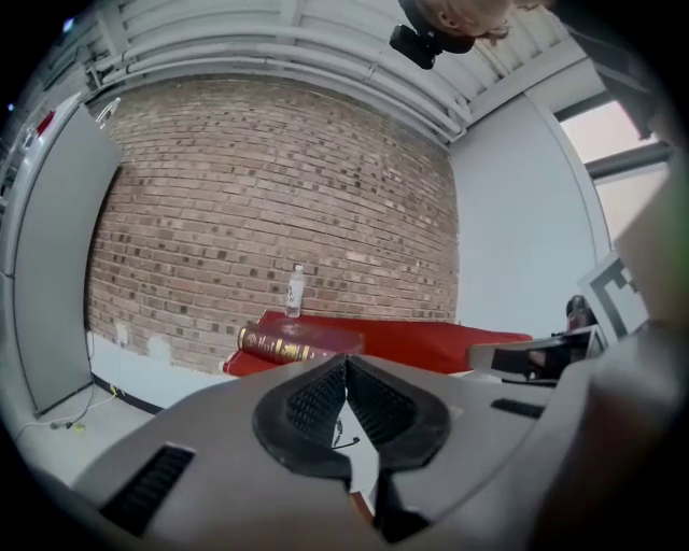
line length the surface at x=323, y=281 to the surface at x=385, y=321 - 44 cm
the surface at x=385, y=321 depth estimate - 93 cm
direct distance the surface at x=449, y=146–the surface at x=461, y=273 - 152 cm
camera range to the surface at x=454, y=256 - 125 cm
